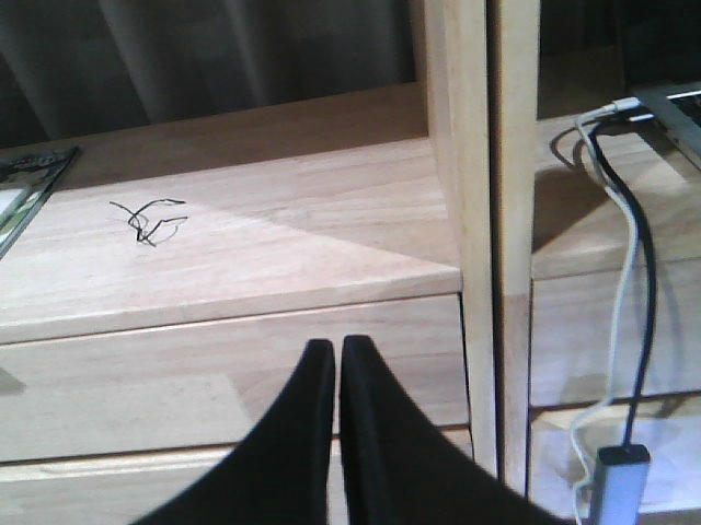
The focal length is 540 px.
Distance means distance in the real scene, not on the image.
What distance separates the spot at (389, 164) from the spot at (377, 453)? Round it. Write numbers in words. Thirty-nine centimetres
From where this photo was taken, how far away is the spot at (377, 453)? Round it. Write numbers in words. Seven centimetres
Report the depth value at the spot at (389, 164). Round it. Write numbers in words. Forty-five centimetres
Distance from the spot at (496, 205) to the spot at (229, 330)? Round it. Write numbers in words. Nineteen centimetres
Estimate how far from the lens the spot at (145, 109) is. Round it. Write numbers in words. Sixty-nine centimetres
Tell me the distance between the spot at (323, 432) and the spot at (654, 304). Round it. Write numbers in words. Thirty-one centimetres
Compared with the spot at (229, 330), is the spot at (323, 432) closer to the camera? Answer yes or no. Yes
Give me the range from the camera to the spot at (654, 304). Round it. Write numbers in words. Thirty-three centimetres
